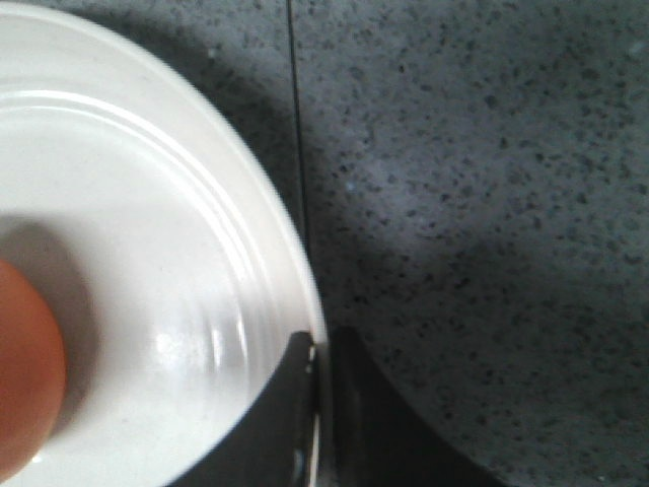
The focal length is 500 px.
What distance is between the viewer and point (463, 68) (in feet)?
0.448

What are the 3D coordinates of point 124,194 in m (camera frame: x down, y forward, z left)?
(-0.011, 0.144, 0.057)

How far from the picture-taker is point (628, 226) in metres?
0.130

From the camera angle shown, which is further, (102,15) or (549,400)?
(102,15)

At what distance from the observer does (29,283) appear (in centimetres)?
14.5

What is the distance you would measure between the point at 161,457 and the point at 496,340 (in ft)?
0.329

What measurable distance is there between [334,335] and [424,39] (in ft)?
0.278

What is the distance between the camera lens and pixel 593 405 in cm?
13.2

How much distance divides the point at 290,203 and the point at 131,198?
4.6cm

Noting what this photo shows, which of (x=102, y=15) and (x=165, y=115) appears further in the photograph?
(x=102, y=15)

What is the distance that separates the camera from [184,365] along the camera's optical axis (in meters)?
0.143

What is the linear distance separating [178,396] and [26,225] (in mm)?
67

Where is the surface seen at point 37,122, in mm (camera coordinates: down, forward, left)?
(-32, 147, 83)

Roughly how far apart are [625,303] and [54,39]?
164 millimetres

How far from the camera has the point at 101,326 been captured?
146mm

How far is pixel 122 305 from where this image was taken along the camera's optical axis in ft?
0.477

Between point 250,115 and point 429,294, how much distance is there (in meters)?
0.073

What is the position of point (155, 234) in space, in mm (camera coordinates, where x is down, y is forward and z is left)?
(1, 143, 47)

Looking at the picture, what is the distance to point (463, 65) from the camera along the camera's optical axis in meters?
0.136

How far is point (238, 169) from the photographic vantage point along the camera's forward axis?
131 mm

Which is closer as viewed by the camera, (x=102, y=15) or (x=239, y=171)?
(x=239, y=171)
